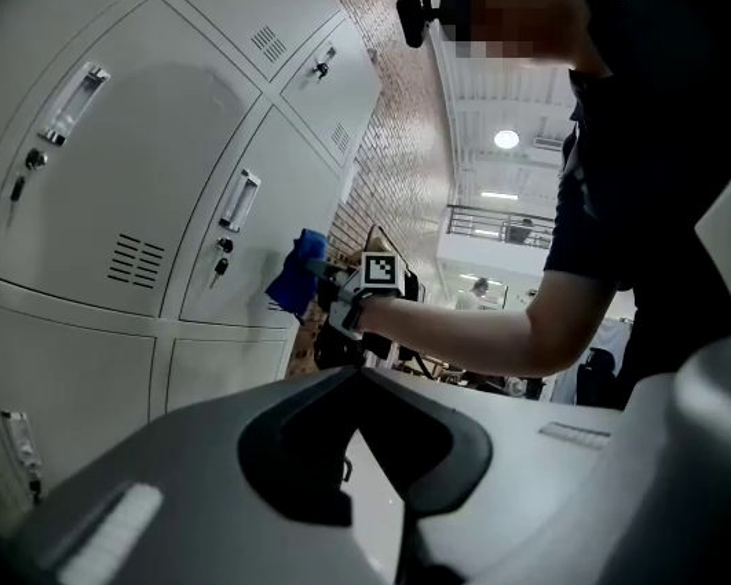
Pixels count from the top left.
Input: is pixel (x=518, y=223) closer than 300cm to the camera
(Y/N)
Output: N
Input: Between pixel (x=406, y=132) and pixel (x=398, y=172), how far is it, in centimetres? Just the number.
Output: 56.7
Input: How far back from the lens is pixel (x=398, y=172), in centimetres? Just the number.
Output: 196.8
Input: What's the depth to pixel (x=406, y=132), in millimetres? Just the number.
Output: 1949
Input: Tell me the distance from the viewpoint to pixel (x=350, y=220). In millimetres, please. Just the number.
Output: 1415
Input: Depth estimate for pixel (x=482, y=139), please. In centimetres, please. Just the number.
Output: 398.2
